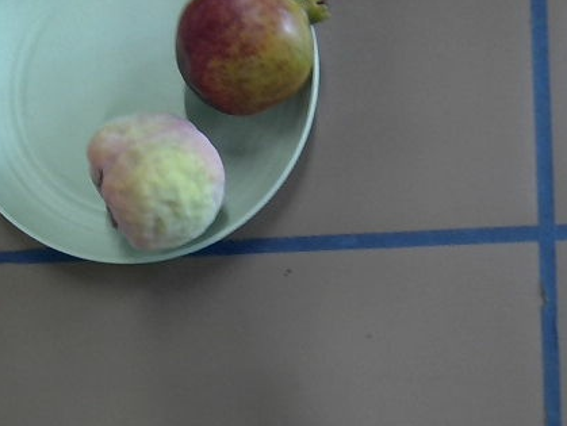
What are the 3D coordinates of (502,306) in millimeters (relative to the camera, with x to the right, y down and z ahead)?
(136, 58, 391)

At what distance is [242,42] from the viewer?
33.0cm

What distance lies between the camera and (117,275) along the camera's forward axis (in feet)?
1.32

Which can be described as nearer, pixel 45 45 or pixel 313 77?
pixel 313 77

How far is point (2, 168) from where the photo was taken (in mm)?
389

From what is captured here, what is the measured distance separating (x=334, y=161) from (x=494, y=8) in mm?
137

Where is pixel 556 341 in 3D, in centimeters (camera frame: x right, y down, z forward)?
(16.8, 8.0, 38.9)

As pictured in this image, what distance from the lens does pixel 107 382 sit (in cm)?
39.7

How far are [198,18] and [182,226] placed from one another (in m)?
0.11

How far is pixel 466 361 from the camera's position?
39.0 centimetres

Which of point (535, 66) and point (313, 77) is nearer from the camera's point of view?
point (313, 77)

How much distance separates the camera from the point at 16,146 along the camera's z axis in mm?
398

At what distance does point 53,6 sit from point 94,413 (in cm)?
26.6

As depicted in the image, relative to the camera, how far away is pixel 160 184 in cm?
32.0

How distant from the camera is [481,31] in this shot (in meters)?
0.40

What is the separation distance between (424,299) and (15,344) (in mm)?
267

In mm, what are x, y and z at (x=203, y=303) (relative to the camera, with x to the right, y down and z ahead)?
(-51, 58, 399)

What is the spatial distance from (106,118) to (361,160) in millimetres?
166

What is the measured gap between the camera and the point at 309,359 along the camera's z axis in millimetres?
393

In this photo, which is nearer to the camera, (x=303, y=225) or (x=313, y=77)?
(x=313, y=77)

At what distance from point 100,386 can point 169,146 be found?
0.568ft
